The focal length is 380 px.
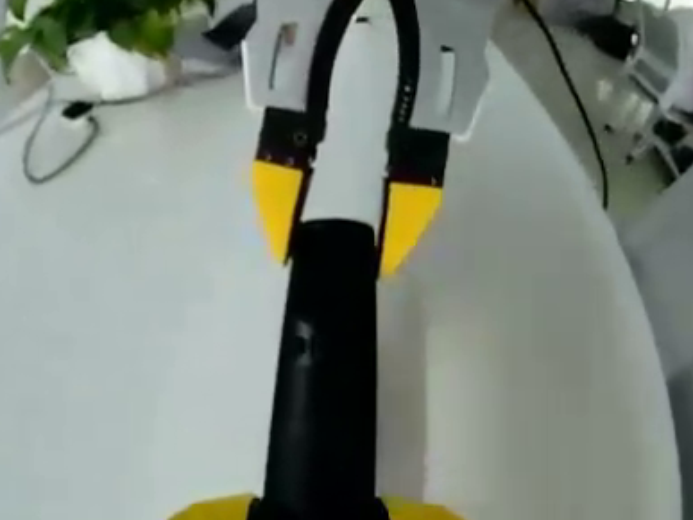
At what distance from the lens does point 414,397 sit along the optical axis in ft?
0.61

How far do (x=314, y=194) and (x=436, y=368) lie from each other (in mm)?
163

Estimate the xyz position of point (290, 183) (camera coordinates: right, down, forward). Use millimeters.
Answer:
(-21, -30, 146)

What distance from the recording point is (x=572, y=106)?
71.17 inches

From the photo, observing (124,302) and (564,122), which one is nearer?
(124,302)

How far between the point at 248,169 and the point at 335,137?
87 mm

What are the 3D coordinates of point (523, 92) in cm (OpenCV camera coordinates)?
(22.6, -21.9, 41.5)

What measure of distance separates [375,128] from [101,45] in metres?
0.39

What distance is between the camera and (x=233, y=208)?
0.29 m

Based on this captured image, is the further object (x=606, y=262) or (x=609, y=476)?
(x=606, y=262)

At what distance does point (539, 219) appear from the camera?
0.27 metres

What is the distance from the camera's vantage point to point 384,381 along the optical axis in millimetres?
194

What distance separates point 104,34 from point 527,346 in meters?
0.56

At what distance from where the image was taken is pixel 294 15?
0.389 feet

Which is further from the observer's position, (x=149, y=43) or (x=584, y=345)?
(x=149, y=43)

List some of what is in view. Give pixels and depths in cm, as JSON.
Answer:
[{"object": "white desk", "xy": [34, 382], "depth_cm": 19.4}]

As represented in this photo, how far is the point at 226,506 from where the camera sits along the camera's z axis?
0.08 metres

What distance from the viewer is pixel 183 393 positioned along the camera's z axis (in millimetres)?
192
